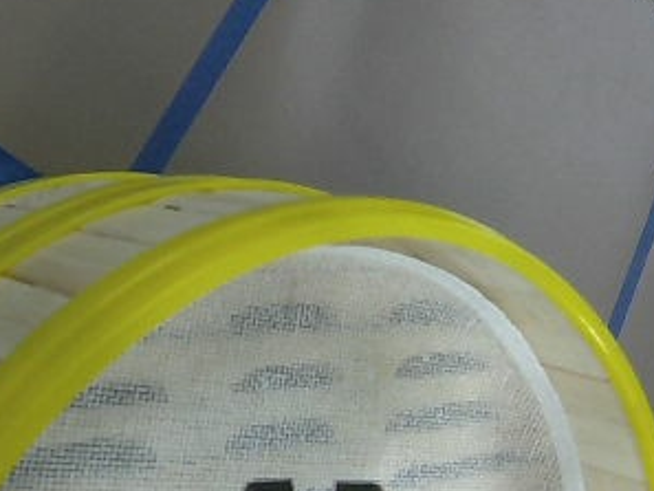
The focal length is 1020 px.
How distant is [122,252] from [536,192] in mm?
273

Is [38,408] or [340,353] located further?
[340,353]

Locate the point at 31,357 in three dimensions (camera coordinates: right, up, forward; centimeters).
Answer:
(-4.7, -1.8, 16.0)

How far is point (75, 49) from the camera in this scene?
28.8 cm

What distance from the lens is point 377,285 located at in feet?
0.813

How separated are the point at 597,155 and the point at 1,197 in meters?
0.279

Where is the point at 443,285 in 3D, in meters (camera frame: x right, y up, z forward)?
(0.029, -0.010, 0.257)

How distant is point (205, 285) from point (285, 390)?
0.068 m

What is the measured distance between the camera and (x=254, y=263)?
18.3 centimetres

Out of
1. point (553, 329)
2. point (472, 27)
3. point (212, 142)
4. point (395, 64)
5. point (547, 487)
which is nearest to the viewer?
point (553, 329)

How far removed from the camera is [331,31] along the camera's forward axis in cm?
34.9

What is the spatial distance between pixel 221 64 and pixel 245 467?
0.140 meters

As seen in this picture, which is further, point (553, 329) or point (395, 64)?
point (395, 64)

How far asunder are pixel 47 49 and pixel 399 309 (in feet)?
0.406

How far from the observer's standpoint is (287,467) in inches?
9.47

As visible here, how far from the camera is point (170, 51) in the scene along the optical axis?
30.9 centimetres

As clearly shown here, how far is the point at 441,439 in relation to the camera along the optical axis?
272 mm

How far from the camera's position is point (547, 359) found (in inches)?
10.92

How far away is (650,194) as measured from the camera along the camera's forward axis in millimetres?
479

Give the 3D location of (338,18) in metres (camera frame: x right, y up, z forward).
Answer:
(0.004, 0.079, 0.351)

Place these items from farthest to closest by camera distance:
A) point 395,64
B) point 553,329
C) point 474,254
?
point 395,64 → point 553,329 → point 474,254

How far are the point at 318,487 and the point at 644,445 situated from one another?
90 mm
